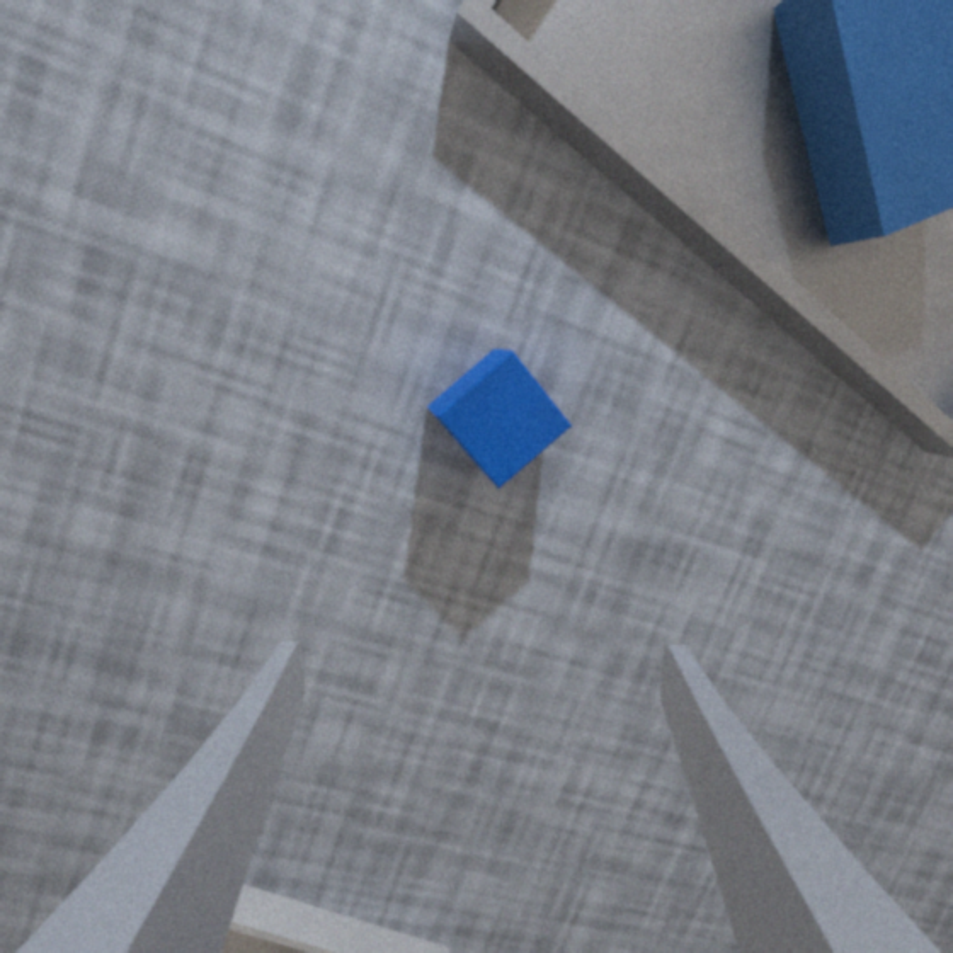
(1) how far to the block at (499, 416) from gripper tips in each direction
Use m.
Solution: 0.005 m to the right, 0.014 m up and 0.110 m forward to reach the block at (499, 416).
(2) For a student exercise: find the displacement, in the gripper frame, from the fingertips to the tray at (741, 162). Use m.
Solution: It needs 0.090 m to the right, 0.090 m up and 0.166 m forward.
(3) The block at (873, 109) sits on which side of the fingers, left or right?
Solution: For the block at (873, 109), it's right.
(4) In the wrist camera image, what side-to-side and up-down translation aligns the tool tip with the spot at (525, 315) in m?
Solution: Go 0.014 m to the right and 0.040 m up.
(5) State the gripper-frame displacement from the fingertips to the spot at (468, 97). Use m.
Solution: Travel 0.005 m to the left, 0.109 m up and 0.155 m forward.
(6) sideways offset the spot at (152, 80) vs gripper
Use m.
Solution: My estimate is 0.101 m to the left.
